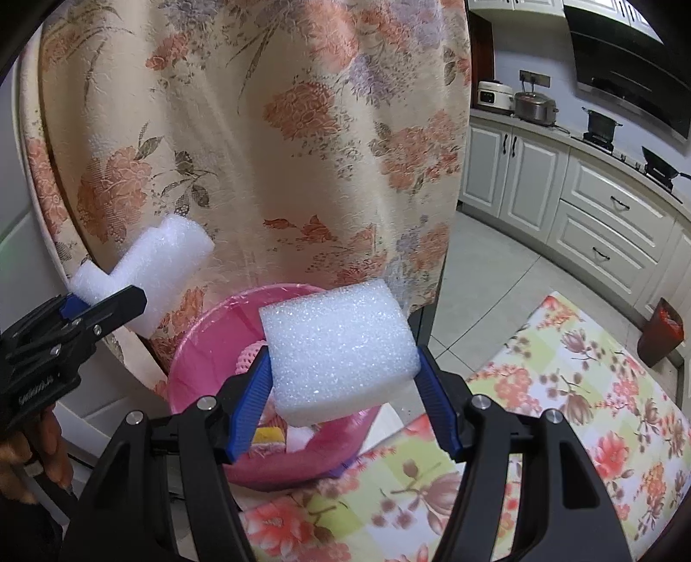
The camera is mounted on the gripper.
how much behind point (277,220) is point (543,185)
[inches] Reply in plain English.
Relative to the camera, point (543,185) is deeper than point (277,220) by 31.6 inches.
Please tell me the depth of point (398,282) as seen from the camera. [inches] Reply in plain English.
The z-distance from the camera to point (398,282) is 20.2 inches.
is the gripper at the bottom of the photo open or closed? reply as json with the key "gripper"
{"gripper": "open"}
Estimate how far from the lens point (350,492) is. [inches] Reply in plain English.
From the viewpoint of this photo, point (350,492) is 8.2 inches away.
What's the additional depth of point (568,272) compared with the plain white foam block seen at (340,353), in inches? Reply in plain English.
Seen from the camera, point (568,272) lies further off than the plain white foam block seen at (340,353) by about 44.0 inches.
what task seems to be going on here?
throwing foam pieces into a bin
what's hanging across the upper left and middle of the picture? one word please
curtain
